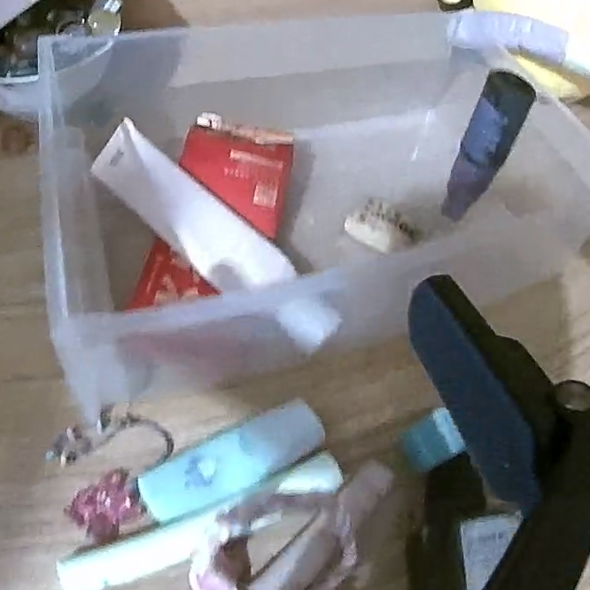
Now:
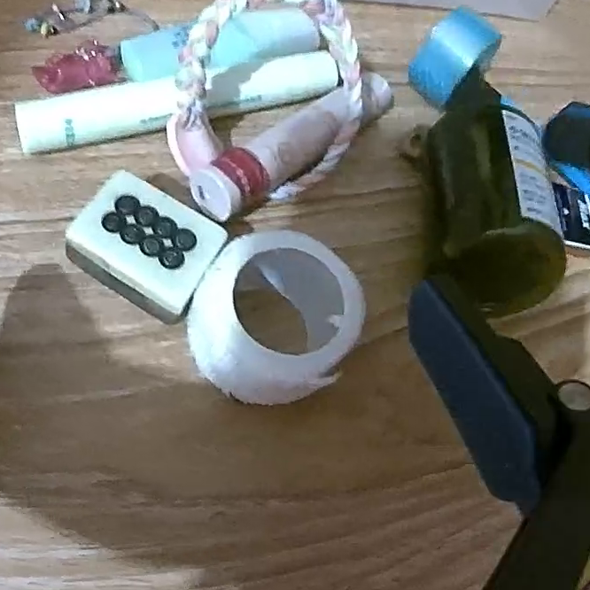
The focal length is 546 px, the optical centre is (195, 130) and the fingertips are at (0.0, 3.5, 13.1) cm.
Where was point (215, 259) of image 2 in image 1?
out of view
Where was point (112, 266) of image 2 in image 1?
out of view
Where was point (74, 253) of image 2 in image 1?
out of view
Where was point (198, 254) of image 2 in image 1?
out of view
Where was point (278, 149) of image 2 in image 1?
[285, 583]
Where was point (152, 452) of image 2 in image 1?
out of view
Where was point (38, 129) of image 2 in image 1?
[80, 586]
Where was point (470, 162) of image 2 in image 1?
[452, 575]
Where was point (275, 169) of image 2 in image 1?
out of view
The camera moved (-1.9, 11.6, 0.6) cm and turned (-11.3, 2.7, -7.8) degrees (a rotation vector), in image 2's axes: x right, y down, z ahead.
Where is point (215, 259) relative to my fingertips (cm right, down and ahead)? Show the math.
In image 1: out of view, so can't triangulate
Depth by eye ≈ 13.0 cm
Right of the camera = (x − centre x) × depth / focal length = (215 − 195) × 13.0 / 546 = 0.5 cm
Down from the camera = (y − centre y) × depth / focal length = (259 − 130) × 13.0 / 546 = 3.1 cm
From the fingertips = (right, down, depth) − fingertips = (0.5, 3.1, 13.0) − (0.0, 3.5, 13.1) = (0.5, -0.4, -0.1) cm
Between the fingers? yes
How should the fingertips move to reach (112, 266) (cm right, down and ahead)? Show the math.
In image 1: out of view, so can't triangulate
Depth by eye ≈ 12.5 cm
Right of the camera = (x − centre x) × depth / focal length = (112 − 195) × 12.5 / 546 = -1.9 cm
Down from the camera = (y − centre y) × depth / focal length = (266 − 130) × 12.5 / 546 = 3.1 cm
From the fingertips = (right, down, depth) − fingertips = (-1.9, 3.1, 12.5) − (0.0, 3.5, 13.1) = (-1.9, -0.4, -0.6) cm
Between the fingers? yes
